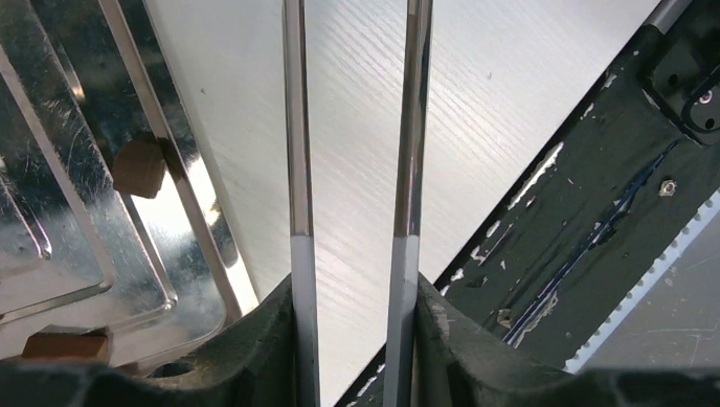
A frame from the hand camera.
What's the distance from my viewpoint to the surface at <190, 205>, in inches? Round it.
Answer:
Around 9 inches.
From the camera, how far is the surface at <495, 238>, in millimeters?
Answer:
About 264 millimeters.
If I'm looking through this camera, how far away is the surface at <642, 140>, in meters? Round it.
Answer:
Roughly 0.27 meters.
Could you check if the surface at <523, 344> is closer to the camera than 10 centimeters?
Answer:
Nope
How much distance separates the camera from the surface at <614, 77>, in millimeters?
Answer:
Depth: 251 millimeters.
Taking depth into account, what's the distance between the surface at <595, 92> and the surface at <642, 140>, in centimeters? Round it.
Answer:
It comes to 4 centimeters.
